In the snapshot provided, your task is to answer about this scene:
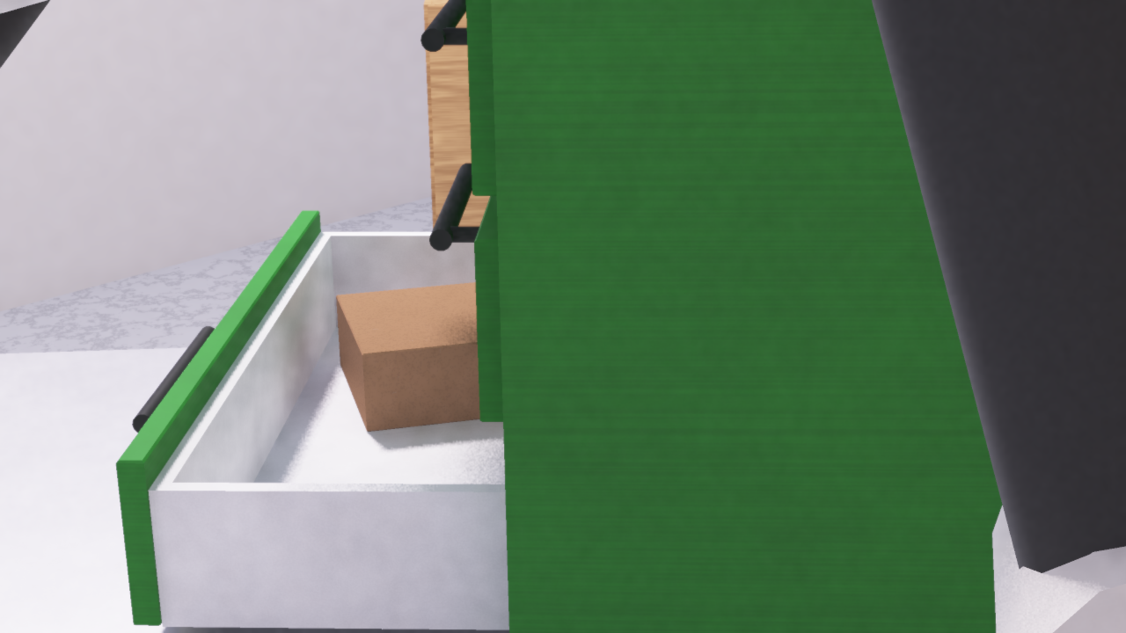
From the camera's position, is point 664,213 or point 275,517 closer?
point 664,213

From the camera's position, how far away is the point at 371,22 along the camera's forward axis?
458.1 centimetres

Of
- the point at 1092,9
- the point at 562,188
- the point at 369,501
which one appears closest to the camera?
the point at 1092,9

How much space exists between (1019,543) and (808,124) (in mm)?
270

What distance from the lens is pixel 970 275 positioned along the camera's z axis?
35.3 centimetres

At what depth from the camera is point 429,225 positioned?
4.587 m

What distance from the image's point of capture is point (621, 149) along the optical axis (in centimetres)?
62.7

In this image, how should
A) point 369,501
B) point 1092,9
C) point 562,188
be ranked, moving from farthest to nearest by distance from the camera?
1. point 369,501
2. point 562,188
3. point 1092,9

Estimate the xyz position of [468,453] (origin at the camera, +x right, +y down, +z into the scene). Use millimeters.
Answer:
(-50, 73, 895)

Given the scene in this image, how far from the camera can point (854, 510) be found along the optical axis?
669 mm

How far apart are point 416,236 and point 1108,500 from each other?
756 millimetres

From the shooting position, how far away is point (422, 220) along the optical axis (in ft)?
15.221

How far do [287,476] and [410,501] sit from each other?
0.183 m

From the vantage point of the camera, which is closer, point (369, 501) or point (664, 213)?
point (664, 213)

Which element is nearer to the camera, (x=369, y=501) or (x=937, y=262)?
(x=937, y=262)

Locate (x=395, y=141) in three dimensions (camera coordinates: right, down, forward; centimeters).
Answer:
(-47.1, -49.3, 473.5)

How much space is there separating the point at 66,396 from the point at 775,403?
1.768ft

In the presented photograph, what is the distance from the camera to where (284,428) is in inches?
36.66

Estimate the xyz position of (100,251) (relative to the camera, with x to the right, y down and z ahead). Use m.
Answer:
(-1.125, -0.157, 4.102)

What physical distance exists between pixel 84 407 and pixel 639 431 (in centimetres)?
47.4

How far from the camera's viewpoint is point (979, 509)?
0.667 metres

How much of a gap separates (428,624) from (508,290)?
165 millimetres

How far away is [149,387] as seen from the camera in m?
1.045
